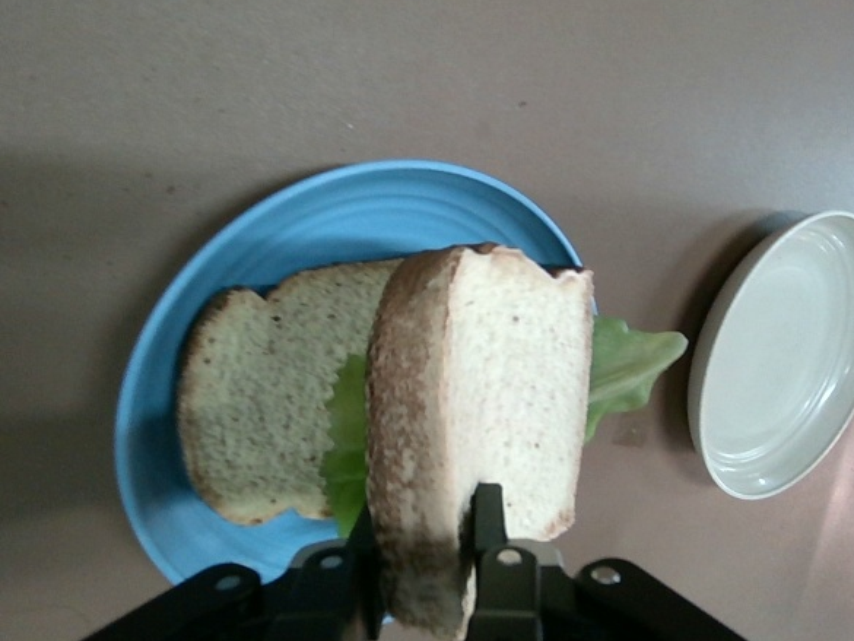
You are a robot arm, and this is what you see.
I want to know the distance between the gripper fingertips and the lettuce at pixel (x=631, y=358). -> approximately 11.1 centimetres
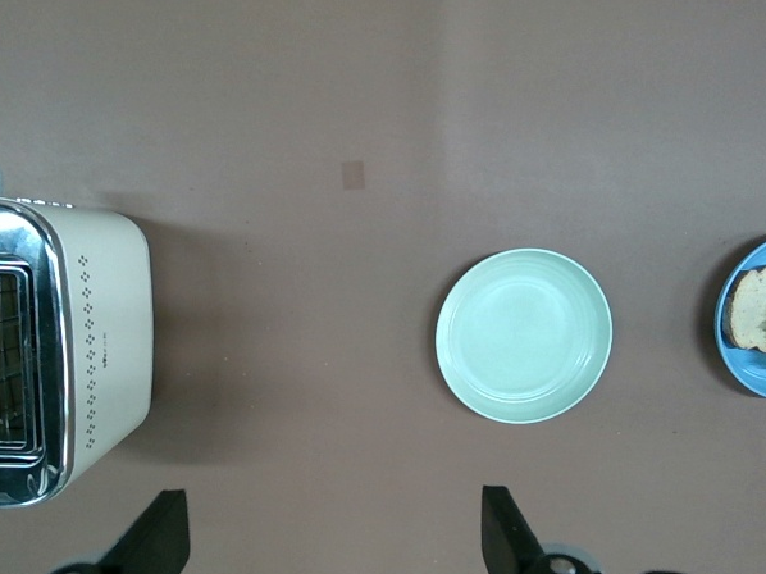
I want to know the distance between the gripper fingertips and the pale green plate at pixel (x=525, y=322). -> approximately 44.5 centimetres
